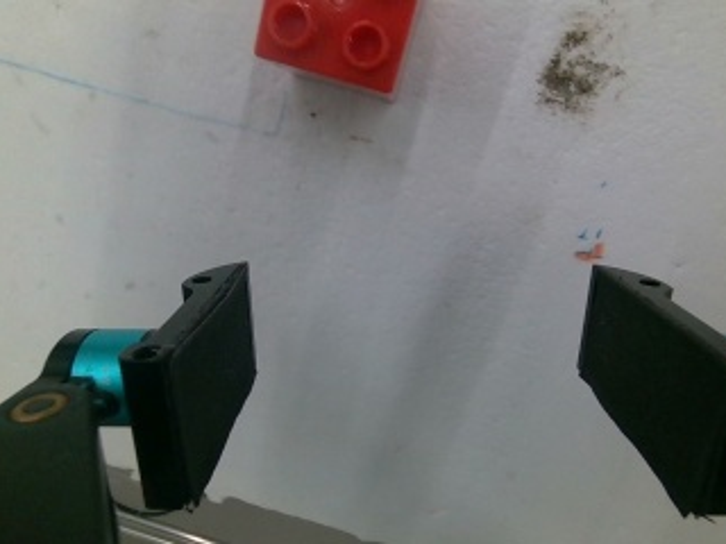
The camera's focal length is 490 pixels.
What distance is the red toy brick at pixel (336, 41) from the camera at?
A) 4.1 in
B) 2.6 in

A

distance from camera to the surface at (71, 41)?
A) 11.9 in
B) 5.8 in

B

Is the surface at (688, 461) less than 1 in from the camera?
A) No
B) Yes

A

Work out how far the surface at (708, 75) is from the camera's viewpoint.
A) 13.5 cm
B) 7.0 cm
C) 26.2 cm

A

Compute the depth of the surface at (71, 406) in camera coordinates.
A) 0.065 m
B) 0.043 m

A

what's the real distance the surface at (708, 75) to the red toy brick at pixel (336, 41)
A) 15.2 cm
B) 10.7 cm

B

